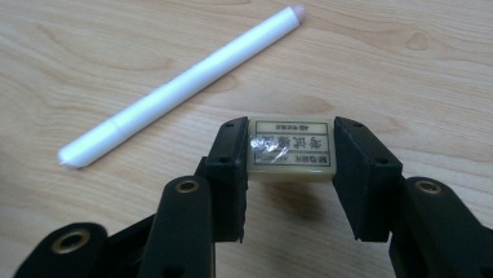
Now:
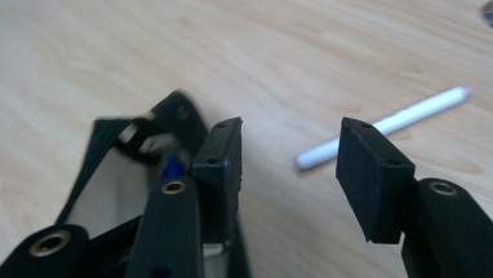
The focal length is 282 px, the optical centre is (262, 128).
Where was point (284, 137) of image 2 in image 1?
[58, 127]
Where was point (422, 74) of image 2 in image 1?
[250, 4]
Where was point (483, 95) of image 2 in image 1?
[323, 15]
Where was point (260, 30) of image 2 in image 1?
out of view
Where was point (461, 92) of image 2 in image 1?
[293, 15]
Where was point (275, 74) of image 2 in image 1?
[51, 42]
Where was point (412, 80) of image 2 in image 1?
[238, 14]
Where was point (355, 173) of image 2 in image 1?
on the gripper
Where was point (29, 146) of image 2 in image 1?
out of view
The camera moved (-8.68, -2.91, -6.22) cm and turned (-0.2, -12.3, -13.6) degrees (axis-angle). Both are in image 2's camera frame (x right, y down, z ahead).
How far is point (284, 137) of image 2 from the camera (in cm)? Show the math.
Same point in image 1: (58, 127)
Lens distortion: small
Without the rotation = (58, 127) rotated by (0.2, 12.3, 13.6) degrees = (144, 90)
Disparity in x = 144 - 284 = -140 px
Pixels from centre = 144 - 262 = -118 px
Depth = (focal length · move right - pixels from centre · move ahead) / disparity = (282 · (-8.68) - (-118) · (-6.22)) / (-140) = (-2447.76 - 733.96) / (-140) = -3181.72 / (-140) = 22.7 cm
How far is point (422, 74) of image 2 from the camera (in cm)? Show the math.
Same point in image 1: (250, 4)
Lens distortion: small
Without the rotation = (250, 4) rotated by (0.2, 12.3, 13.6) degrees = (341, 8)
Disparity in x = 341 - 422 = -81 px
Pixels from centre = 341 - 262 = 79 px
Depth = (focal length · move right - pixels from centre · move ahead) / disparity = (282 · (-8.68) - 79 · (-6.22)) / (-81) = (-2447.76 - (-491.38)) / (-81) = -1956.38 / (-81) = 24.2 cm
